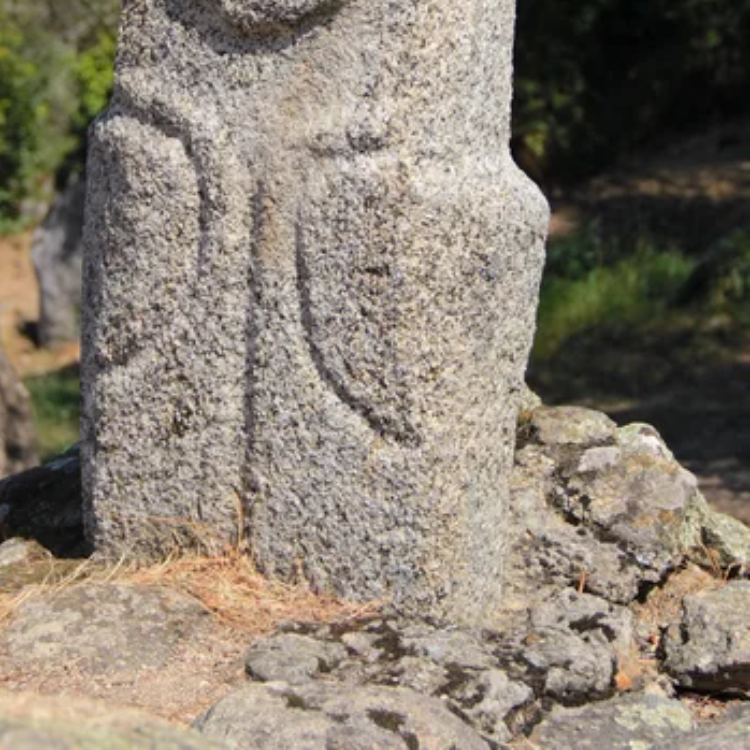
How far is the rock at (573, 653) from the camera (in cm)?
476.2
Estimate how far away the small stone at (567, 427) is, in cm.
562.1
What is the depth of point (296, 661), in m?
4.527
